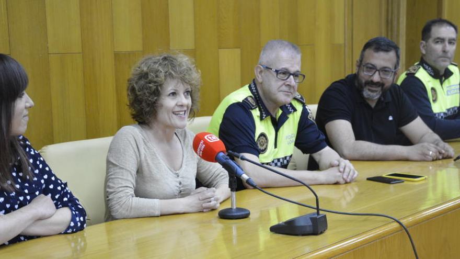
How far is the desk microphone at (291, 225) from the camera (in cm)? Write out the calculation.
Opposite edges: (230, 151), (326, 229)
True size parallel to the image plane ≈ 40.3 cm
Size in pixels = √((326 - 230)² + (229 - 151)²) = 124 px
Focal length ≈ 600 px
Depth = focal length × true size / size in pixels = 600 × 40.3 / 124 = 195.0 cm
